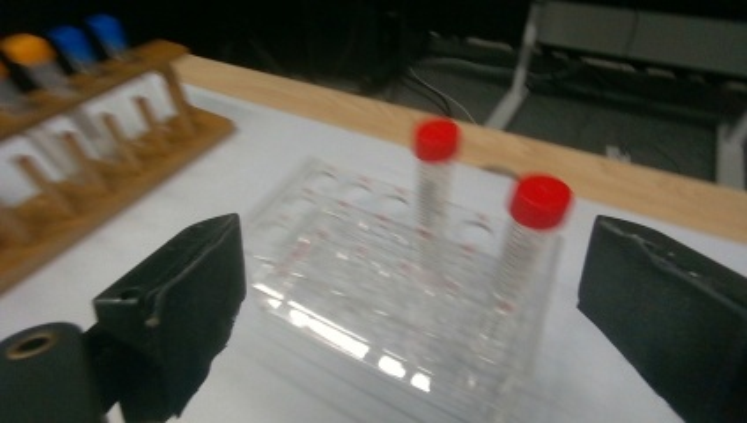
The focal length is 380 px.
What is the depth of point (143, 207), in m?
0.324
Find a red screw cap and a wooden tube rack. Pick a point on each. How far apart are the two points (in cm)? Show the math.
Red screw cap: at (543, 196), depth: about 13.5 cm
Wooden tube rack: at (73, 203), depth: about 30.7 cm
Gap in the image plane: about 30.3 cm
Depth gap = 30.7 - 13.5 = 17.2 cm
Distance = sqrt(gap in the image plane^2 + depth gap^2) = sqrt(30.3^2 + 17.2^2) = 34.8 cm
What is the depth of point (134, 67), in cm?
32.3
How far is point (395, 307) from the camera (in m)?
0.170
